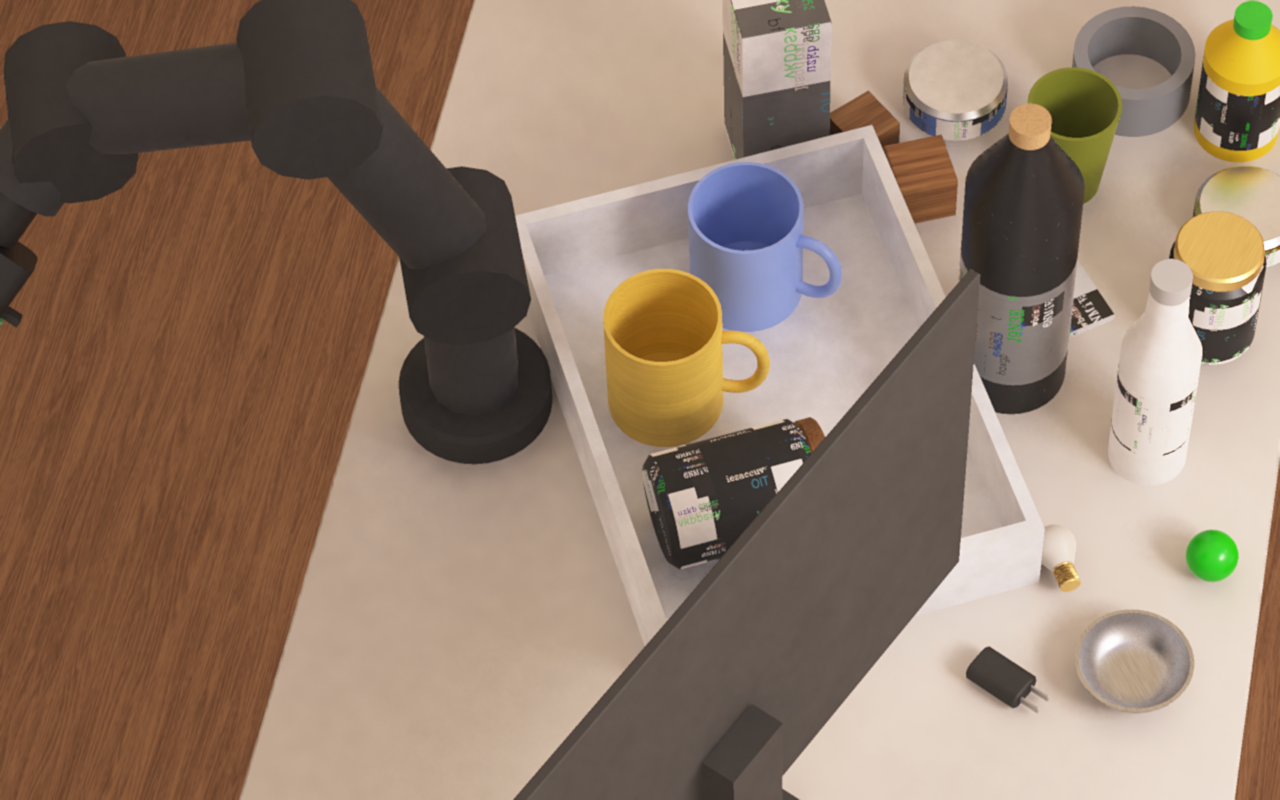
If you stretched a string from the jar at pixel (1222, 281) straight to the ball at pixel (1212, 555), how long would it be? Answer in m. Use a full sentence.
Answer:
The straight-line distance between the jar at pixel (1222, 281) and the ball at pixel (1212, 555) is 0.21 m.
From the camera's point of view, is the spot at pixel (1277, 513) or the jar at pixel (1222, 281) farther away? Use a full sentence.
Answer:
Depth comparison of the jar at pixel (1222, 281) and the spot at pixel (1277, 513): the farther is the spot at pixel (1277, 513).
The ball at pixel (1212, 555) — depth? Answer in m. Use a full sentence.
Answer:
The ball at pixel (1212, 555) appears at a camera distance of 2.93 m.
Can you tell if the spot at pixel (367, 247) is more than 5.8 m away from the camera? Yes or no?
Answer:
no
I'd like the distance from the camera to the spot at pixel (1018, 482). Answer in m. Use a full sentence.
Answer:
The distance from the camera to the spot at pixel (1018, 482) is 2.93 m.
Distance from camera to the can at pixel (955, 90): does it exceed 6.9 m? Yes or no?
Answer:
no
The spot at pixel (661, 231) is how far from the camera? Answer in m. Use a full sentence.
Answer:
The depth at the spot at pixel (661, 231) is 3.14 m.
